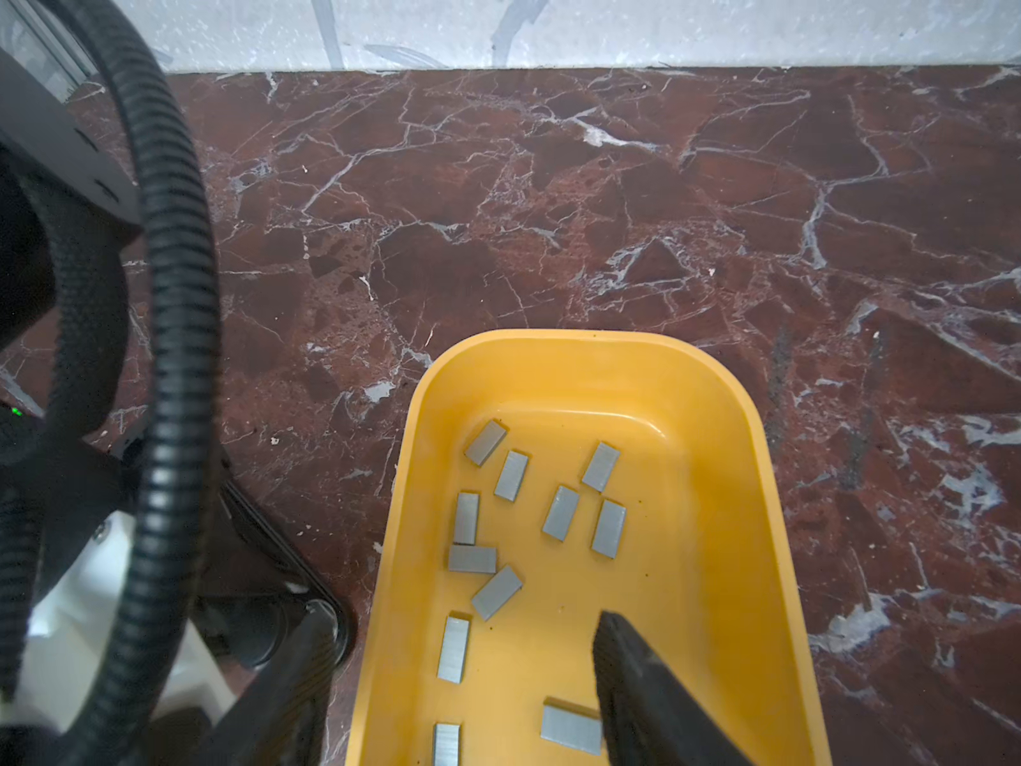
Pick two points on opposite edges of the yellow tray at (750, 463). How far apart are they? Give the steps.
Physical span ≈ 16.4 cm
Edges: (383, 547), (789, 547)
Span in the image = 789 − 383 = 406 px
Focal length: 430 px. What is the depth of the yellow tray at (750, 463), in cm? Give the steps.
Depth = focal length × physical span / span in the image = 430 × 16.4 / 406 = 17.4 cm
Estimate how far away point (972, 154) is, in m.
0.328
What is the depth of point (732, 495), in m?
0.203
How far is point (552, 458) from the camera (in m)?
0.264
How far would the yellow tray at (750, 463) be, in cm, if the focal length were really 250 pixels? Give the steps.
Depth = focal length × physical span / span in the image = 250 × 16.4 / 406 = 10.1 cm
